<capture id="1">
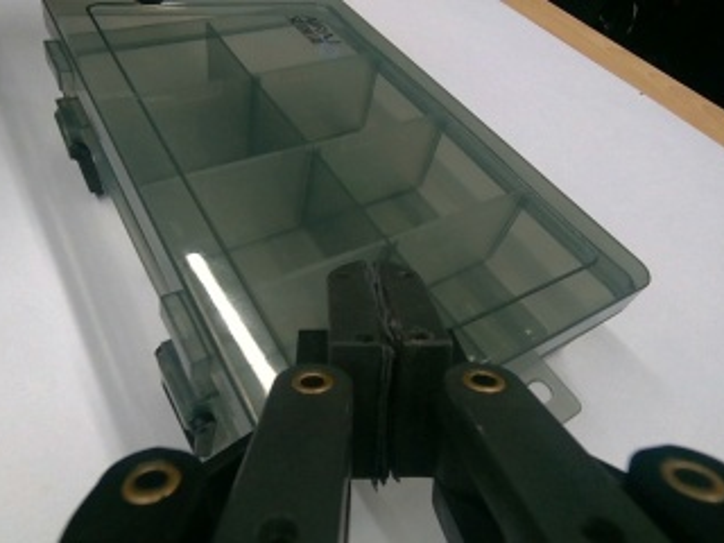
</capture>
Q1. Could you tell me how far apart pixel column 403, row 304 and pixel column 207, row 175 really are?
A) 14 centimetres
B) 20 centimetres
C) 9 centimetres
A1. C

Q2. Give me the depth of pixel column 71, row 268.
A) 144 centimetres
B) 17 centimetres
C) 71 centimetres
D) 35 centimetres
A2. B

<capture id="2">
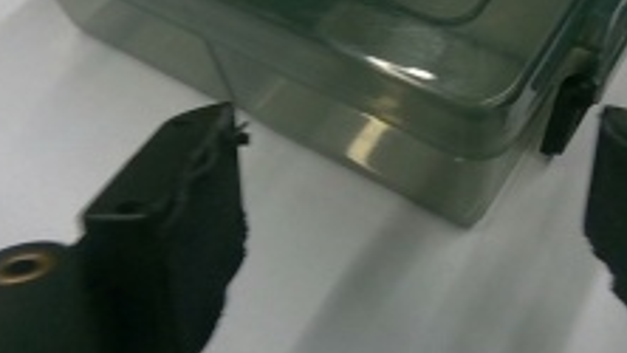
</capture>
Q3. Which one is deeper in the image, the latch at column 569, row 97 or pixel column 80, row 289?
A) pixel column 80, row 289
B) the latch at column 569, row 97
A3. B

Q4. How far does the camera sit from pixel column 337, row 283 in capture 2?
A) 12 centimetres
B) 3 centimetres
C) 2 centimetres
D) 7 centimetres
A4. A

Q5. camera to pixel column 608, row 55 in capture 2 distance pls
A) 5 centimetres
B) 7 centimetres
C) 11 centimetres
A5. C

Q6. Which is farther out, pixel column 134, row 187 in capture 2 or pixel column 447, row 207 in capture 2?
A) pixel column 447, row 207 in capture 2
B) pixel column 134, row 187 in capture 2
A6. A

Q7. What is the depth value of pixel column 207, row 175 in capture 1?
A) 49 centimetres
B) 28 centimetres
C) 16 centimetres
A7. C

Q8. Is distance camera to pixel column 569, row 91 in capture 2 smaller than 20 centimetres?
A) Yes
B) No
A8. A

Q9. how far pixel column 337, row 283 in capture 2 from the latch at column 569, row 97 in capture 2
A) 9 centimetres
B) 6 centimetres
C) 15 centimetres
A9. B

